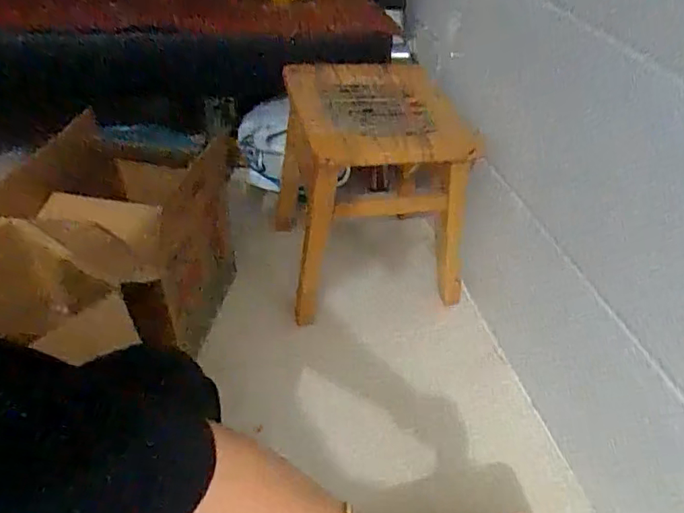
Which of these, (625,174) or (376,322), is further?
(376,322)

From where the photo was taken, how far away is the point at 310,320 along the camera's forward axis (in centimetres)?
97.0

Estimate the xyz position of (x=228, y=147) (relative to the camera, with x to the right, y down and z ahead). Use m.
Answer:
(-0.285, -0.277, 1.304)

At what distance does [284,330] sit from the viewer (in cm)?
96.0

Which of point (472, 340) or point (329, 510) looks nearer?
point (329, 510)

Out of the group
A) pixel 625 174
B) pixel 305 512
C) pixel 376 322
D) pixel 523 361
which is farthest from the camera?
pixel 376 322

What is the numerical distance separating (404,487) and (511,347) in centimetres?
34.2

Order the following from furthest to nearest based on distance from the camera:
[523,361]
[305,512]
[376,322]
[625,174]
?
[376,322] > [523,361] > [625,174] > [305,512]

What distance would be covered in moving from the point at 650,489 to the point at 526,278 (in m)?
0.413

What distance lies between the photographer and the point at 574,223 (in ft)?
2.915

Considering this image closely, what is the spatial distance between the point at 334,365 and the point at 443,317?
10.67 inches

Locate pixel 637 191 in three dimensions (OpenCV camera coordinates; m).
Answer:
(0.520, -0.114, 0.849)

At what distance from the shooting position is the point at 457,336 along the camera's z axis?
1.011 metres

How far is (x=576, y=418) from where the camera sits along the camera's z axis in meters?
0.856

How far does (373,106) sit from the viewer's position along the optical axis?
3.022 feet

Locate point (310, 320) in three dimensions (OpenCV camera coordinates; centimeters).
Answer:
(-6.0, 12.1, 97.0)

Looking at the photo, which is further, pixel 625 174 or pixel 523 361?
pixel 523 361

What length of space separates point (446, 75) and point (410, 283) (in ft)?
1.548

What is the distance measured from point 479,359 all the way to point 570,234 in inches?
11.59

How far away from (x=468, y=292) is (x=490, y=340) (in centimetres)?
11.1

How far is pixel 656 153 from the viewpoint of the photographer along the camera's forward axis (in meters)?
0.794

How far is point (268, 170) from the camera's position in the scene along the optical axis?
3.909 feet

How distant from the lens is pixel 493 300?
1.015 m
